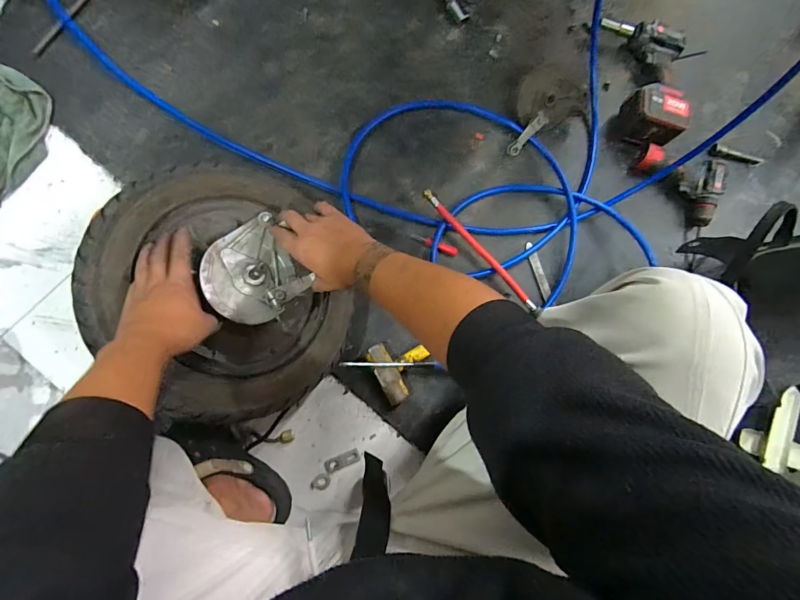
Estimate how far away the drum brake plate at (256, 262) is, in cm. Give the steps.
Edges: (208, 307), (287, 253)
Real size across the line of sight ≈ 13.2 cm
Size in the image = √((287 − 208)² + (307 − 253)²) = 96 px
Focal length ≈ 400 px
Distance = focal length × real size ÷ size in the image = 400 × 13.2 ÷ 96 = 55.0 cm
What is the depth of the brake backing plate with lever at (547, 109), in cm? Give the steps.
Edges: (507, 153), (585, 86)
Real size across the line of sight ≈ 21.0 cm
Size in the image = √((585 − 507)² + (153 − 86)²) = 103 px
Distance = focal length × real size ÷ size in the image = 400 × 21.0 ÷ 103 = 81.6 cm
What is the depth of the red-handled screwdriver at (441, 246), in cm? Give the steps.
Edges: (410, 236), (458, 254)
Real size across the line of sight ≈ 10.1 cm
Size in the image = √((458 − 410)² + (254 − 236)²) = 51 px
Distance = focal length × real size ÷ size in the image = 400 × 10.1 ÷ 51 = 79.2 cm
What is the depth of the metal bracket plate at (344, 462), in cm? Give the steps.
Edges: (324, 469), (360, 452)
Real size across the line of sight ≈ 7.2 cm
Size in the image = √((360 − 324)² + (469 − 452)²) = 40 px
Distance = focal length × real size ÷ size in the image = 400 × 7.2 ÷ 40 = 72.0 cm
